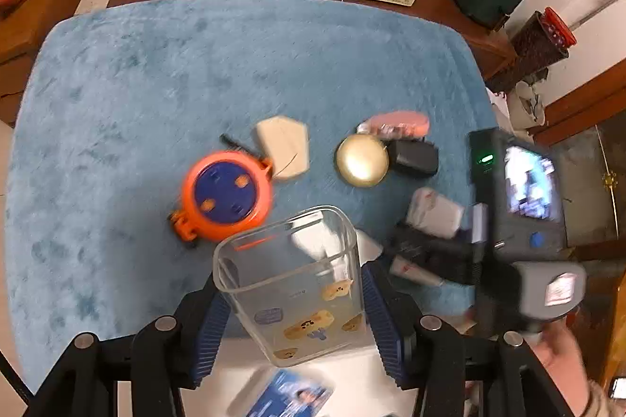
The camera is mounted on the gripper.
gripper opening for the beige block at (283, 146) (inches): 1.7
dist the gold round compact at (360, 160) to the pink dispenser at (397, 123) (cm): 5.9
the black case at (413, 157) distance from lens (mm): 281
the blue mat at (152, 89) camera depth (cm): 26.7
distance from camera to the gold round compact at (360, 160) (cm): 27.6
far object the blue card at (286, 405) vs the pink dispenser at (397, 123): pink dispenser
